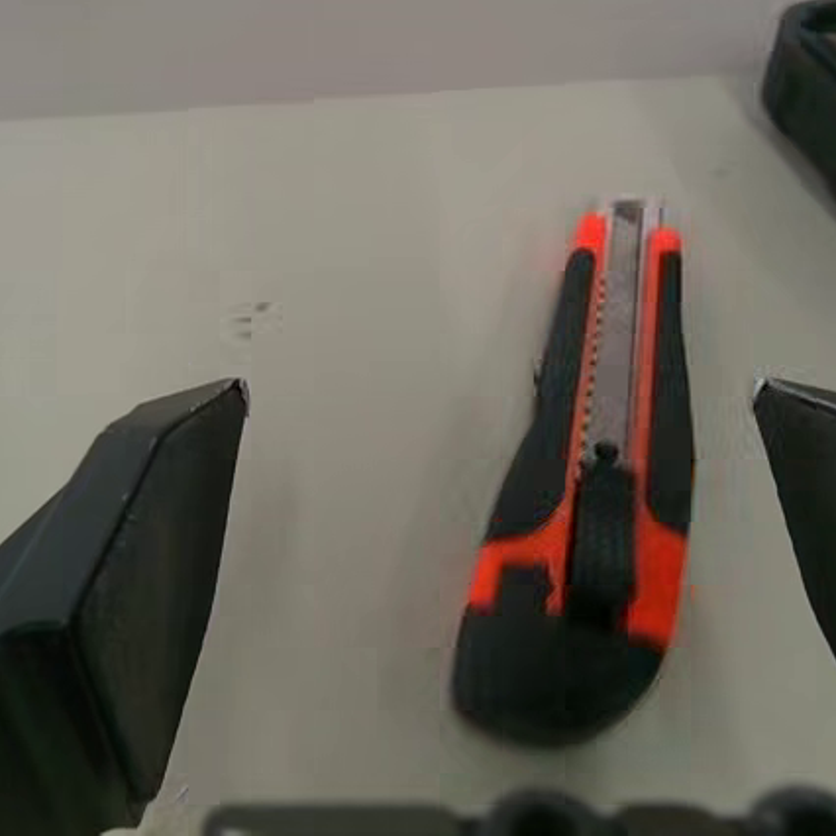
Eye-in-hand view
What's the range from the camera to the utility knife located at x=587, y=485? That's 15.2 centimeters.
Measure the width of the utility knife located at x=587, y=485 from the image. I'd put it at 3.6 centimeters.
